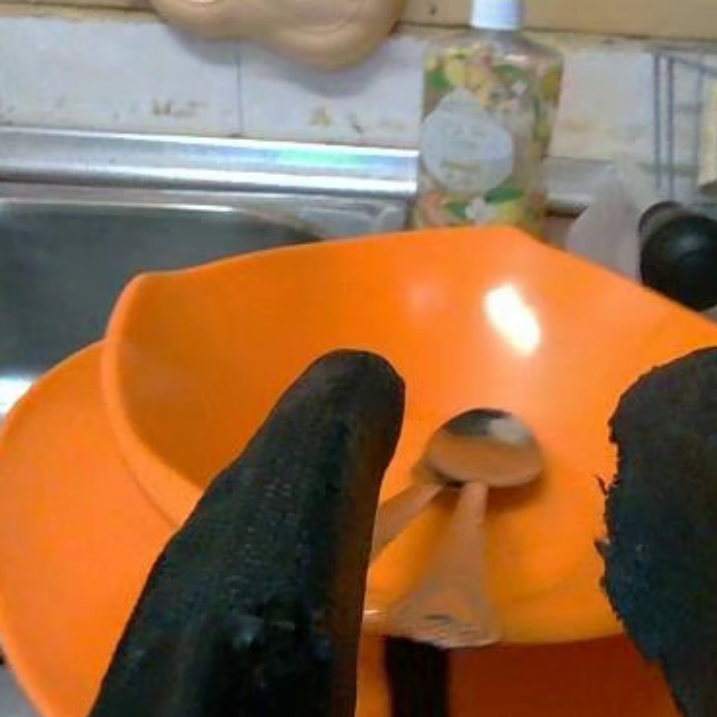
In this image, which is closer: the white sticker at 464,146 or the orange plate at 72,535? the orange plate
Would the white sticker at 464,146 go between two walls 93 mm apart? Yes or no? yes
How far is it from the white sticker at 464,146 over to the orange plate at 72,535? 0.306 m
